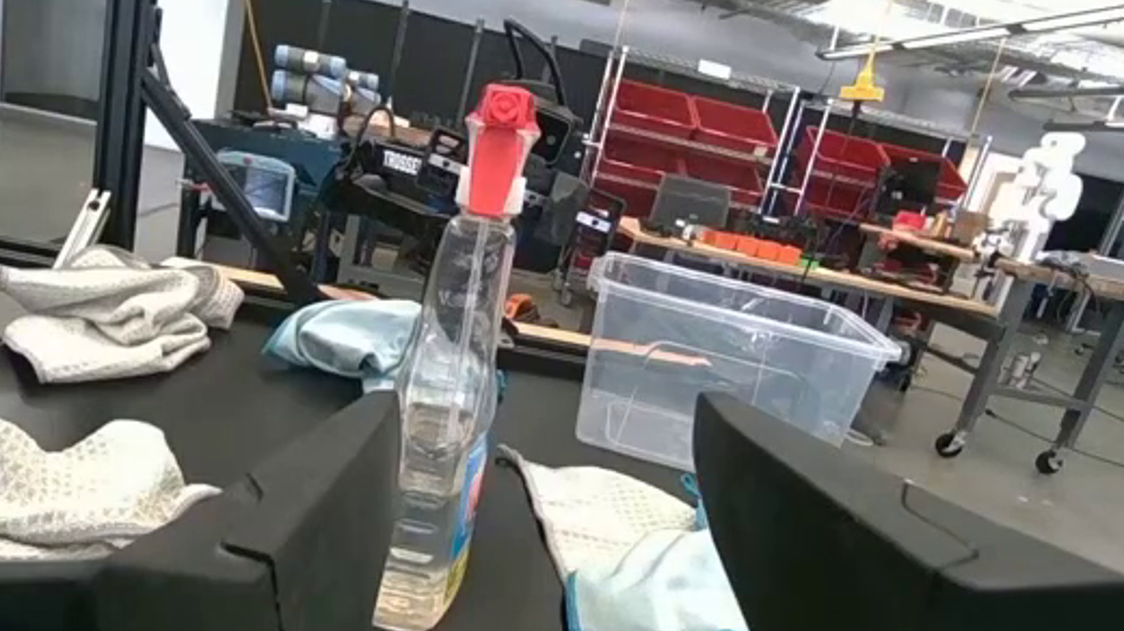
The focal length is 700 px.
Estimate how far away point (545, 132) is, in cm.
61.5
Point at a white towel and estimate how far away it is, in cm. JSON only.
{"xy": [124, 312], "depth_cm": 60.4}
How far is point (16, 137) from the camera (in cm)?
533.7
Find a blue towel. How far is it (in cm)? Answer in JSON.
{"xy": [344, 336], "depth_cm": 63.4}
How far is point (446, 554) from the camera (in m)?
0.332
